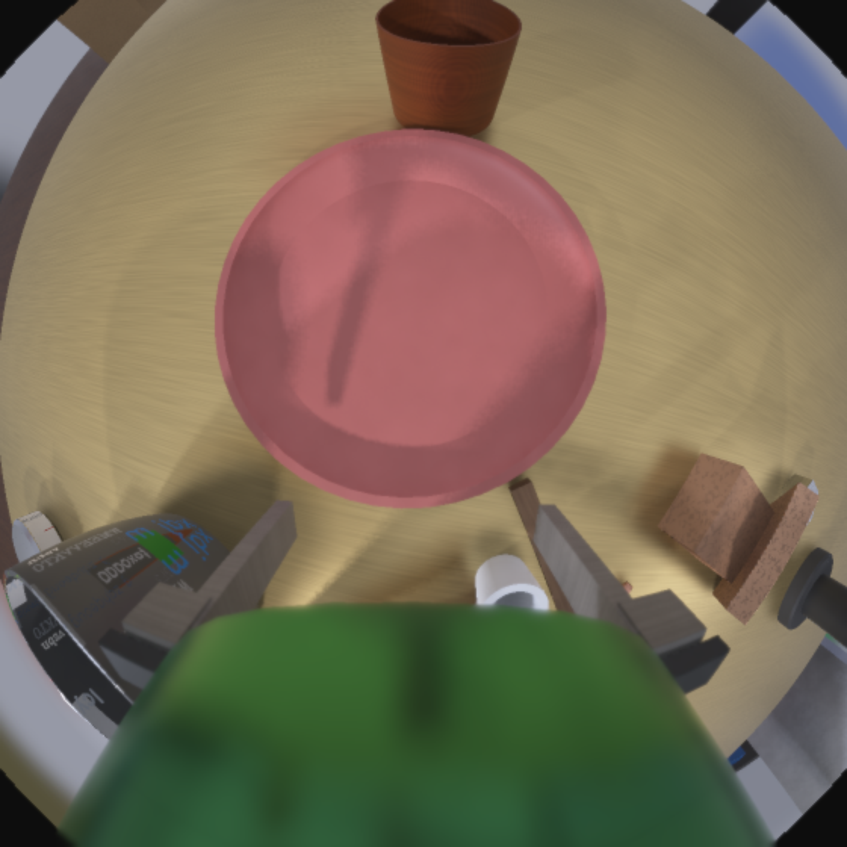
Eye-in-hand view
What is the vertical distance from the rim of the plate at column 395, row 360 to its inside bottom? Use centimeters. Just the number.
1.4
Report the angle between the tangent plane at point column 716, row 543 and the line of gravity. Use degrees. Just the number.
90
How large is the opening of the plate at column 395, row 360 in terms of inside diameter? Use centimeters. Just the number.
15.9
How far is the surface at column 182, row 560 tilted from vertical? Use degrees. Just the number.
8
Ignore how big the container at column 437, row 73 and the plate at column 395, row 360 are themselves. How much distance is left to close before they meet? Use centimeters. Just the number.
0.7
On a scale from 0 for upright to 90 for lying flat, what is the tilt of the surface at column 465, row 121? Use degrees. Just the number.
3
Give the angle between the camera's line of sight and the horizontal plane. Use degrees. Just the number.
83
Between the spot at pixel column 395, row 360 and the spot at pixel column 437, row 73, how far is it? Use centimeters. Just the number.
12.4
